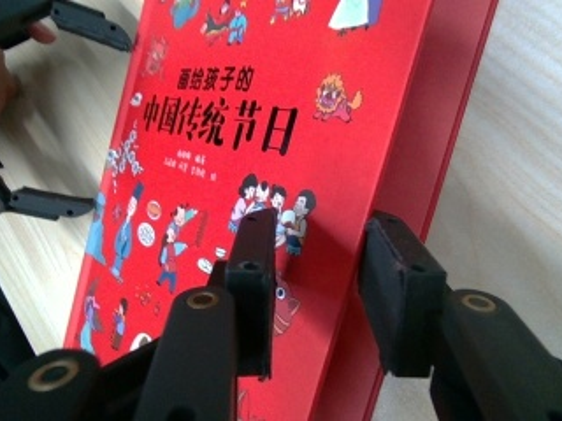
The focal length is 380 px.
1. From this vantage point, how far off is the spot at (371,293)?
The depth is 8.6 cm.
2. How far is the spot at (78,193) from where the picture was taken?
It's about 24.3 cm away.
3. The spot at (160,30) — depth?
The camera is 20.1 cm from the spot at (160,30).
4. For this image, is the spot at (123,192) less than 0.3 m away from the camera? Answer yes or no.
Yes
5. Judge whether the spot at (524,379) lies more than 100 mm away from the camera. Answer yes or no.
No
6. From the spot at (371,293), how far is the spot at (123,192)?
Estimated: 16.3 cm.
